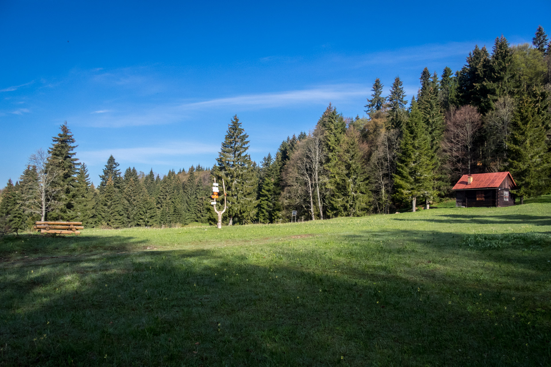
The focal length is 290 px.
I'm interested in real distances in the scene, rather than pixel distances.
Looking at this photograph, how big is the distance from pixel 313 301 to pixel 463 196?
4574cm

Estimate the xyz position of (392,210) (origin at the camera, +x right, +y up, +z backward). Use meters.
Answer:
(21.77, -4.97, -54.22)

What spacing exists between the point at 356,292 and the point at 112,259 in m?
9.82

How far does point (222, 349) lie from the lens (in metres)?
4.74

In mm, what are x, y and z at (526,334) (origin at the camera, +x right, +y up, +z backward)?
(4217, -2537, -4895)

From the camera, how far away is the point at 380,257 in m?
11.1

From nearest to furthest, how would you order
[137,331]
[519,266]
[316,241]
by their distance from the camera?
[137,331], [519,266], [316,241]

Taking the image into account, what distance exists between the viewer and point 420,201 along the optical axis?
46.2 metres

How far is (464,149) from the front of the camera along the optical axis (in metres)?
52.9

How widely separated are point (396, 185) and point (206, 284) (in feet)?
138

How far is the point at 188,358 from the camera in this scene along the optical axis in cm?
452

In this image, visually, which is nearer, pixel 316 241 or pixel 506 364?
pixel 506 364

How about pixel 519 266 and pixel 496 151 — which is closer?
pixel 519 266

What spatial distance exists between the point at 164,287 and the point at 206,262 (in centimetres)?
300

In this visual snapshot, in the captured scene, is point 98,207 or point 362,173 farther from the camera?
point 98,207

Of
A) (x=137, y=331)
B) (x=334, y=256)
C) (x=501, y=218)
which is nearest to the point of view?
(x=137, y=331)

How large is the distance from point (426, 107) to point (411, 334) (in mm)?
58296

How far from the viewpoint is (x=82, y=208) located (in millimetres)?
51906

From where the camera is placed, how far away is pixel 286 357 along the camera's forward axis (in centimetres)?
444

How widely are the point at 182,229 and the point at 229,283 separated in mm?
19376

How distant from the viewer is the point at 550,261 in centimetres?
898

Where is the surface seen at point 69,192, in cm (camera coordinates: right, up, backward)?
(-3347, -149, -4741)

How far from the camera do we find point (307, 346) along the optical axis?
15.8 ft
